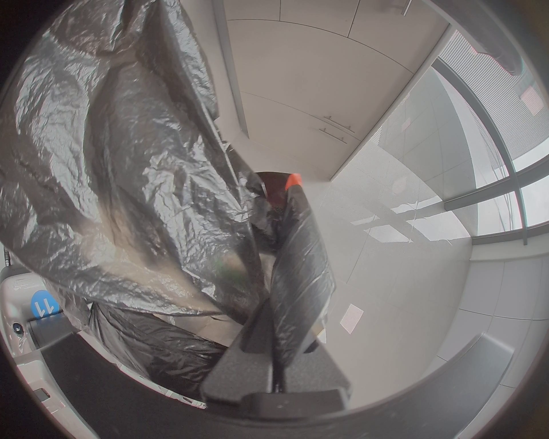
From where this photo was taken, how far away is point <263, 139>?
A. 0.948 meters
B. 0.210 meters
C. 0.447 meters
A. 0.948 meters
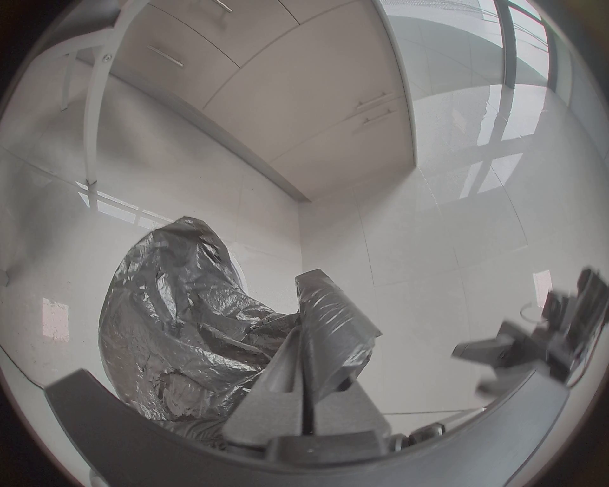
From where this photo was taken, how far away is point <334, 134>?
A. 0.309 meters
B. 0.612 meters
B. 0.612 meters
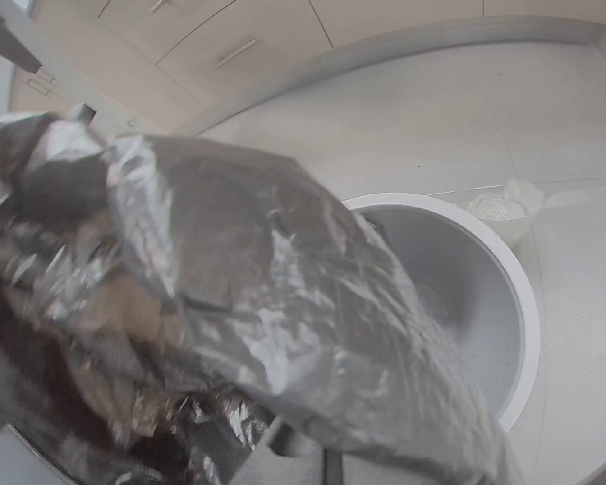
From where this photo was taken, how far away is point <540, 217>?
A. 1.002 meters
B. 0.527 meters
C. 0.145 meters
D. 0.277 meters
D. 0.277 meters
